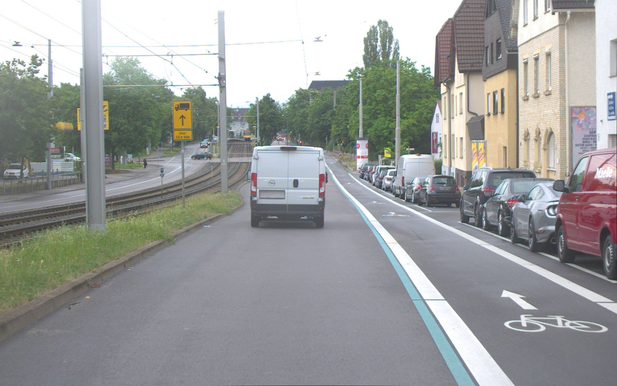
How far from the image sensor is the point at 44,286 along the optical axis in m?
12.5

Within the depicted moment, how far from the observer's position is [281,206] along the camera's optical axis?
95.0 ft

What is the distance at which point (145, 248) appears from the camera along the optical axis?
62.8 ft

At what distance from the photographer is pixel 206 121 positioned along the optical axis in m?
34.5

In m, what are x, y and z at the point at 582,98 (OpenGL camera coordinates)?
(11.01, 3.59, -43.86)

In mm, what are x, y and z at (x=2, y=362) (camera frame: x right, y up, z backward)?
(-2427, -1367, -8778)

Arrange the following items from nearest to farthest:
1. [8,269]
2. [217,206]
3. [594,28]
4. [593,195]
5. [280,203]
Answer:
[8,269]
[593,195]
[280,203]
[217,206]
[594,28]

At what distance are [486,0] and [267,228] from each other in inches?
2099

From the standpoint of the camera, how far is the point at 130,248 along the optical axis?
18132 millimetres

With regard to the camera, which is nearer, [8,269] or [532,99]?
[8,269]

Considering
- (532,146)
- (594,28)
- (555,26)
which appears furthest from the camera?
(532,146)

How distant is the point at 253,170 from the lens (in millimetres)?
28675

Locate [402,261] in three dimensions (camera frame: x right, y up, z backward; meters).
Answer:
(1.64, -1.22, -18.89)

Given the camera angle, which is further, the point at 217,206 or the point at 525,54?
the point at 525,54

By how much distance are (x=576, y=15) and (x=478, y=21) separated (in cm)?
3438

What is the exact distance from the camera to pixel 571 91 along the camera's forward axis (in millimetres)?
43878

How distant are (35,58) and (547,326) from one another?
7003 cm

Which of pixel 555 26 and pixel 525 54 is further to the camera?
pixel 525 54

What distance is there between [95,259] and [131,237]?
4.17 metres

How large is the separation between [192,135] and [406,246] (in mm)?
13586

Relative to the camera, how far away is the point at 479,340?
33.3 ft

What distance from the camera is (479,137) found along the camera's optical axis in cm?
7649

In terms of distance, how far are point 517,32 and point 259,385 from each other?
48.2 m
